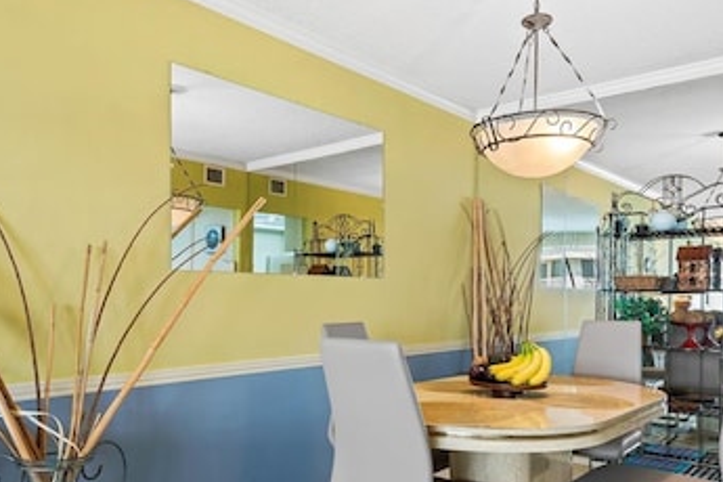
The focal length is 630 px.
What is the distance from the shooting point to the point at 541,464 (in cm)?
222

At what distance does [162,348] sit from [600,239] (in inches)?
133

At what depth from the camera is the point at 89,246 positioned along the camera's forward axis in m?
2.41

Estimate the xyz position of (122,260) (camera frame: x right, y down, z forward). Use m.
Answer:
(-0.96, 0.09, 2.52)

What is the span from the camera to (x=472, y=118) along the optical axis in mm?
4784

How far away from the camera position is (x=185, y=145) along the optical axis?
110 inches

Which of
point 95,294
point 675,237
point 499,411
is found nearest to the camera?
point 499,411

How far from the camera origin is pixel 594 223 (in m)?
4.76

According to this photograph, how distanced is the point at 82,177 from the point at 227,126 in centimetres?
76

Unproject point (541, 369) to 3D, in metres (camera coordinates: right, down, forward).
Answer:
(0.71, 0.51, 2.45)

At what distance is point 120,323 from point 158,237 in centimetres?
40

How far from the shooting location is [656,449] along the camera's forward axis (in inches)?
162

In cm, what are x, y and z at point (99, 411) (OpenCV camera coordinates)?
(-102, 67, 239)

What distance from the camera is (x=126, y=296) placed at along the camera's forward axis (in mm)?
2530

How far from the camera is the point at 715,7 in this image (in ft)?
10.0

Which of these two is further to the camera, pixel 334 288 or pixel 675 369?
pixel 675 369

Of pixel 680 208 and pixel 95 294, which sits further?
pixel 680 208

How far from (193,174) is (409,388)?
1.59 m

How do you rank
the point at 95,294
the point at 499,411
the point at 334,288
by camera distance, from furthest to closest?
the point at 334,288
the point at 95,294
the point at 499,411

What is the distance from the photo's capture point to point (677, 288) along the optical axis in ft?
13.5

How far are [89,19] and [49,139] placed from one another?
0.51 m

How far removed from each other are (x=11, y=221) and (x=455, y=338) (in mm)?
3011
